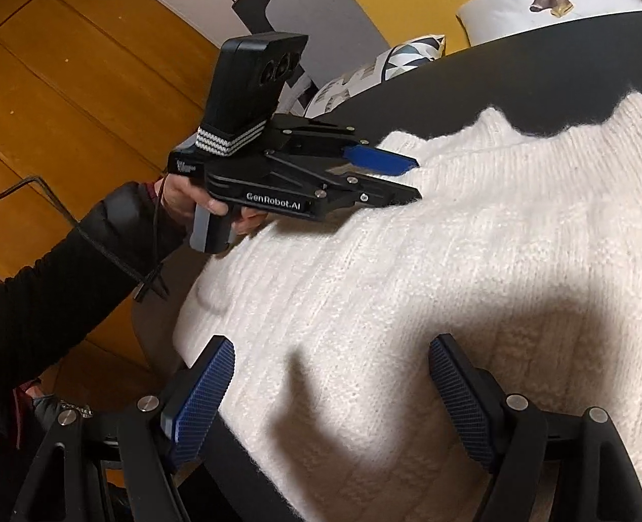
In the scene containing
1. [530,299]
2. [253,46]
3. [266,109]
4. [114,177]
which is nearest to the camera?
[530,299]

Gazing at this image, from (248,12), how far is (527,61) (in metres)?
1.255

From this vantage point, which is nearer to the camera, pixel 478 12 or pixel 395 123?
pixel 395 123

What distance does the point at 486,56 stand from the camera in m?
0.255

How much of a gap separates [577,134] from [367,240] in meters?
0.155

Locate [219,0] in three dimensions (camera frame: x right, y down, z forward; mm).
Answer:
(-499, -1250, 1049)

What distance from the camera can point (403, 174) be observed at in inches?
8.83

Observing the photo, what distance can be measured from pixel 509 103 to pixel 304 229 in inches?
7.85

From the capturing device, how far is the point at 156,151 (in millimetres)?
1182

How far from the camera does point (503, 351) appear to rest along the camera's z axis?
0.101 meters

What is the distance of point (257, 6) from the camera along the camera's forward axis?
957 mm

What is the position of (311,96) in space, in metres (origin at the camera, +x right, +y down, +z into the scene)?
(-0.041, -0.637, 1.090)

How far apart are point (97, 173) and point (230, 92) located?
1234mm

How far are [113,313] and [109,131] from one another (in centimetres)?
75.9

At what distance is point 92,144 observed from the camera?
97.6 centimetres

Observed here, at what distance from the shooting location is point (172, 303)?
0.573m

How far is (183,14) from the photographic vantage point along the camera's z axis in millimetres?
1151

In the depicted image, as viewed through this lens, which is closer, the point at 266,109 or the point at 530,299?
the point at 530,299

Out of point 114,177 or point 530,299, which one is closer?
point 530,299

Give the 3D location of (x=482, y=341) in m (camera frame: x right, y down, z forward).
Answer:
(0.064, 0.032, 0.109)

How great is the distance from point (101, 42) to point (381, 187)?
162.0cm

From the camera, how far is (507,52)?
23.2 centimetres

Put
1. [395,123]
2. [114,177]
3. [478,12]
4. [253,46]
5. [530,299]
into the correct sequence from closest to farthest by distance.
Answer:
[530,299] → [253,46] → [395,123] → [478,12] → [114,177]
